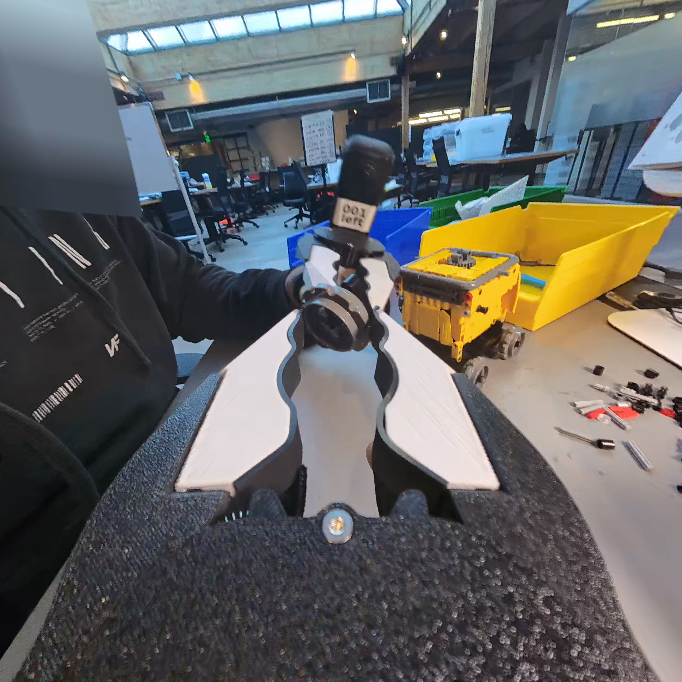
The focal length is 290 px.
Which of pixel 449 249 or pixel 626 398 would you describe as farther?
pixel 449 249

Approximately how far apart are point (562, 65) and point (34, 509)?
7133mm

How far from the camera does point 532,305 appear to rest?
0.338 m

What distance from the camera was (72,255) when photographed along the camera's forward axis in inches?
10.12

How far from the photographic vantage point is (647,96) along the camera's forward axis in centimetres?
349.9

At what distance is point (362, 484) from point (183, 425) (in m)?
0.180

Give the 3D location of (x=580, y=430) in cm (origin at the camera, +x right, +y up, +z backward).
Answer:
(19.8, -7.4, -23.7)

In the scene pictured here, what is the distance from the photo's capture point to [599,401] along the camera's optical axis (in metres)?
0.255

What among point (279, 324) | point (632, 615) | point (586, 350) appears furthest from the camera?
point (586, 350)

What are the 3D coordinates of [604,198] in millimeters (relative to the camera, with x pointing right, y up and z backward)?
(3895, 2111, -4226)

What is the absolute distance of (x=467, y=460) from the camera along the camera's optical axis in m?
0.067

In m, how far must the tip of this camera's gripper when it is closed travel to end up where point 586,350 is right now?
0.324

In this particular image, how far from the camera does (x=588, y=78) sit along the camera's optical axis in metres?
4.123

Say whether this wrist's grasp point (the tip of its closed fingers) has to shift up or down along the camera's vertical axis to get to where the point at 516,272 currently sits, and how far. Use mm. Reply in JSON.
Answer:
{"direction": "up", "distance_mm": 54}

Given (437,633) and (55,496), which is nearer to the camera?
(437,633)

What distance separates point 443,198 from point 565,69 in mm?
6175

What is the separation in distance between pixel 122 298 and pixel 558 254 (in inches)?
27.31

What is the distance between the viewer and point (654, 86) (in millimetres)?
3413

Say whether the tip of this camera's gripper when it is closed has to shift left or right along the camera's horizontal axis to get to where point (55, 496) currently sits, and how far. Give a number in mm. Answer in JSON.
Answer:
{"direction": "left", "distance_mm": 209}

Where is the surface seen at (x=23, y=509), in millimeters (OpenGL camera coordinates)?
(-215, -114, -194)

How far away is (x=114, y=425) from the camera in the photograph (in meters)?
0.264

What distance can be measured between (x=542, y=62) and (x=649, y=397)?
7.341 metres

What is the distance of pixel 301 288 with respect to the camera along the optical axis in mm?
319

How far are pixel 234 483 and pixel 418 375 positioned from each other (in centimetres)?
6.0

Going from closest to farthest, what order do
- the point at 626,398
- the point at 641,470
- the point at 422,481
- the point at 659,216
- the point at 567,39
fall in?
the point at 422,481 → the point at 641,470 → the point at 626,398 → the point at 659,216 → the point at 567,39

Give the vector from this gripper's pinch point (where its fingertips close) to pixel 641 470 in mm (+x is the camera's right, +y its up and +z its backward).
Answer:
(214, -106, -51)

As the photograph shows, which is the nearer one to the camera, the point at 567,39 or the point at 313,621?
the point at 313,621
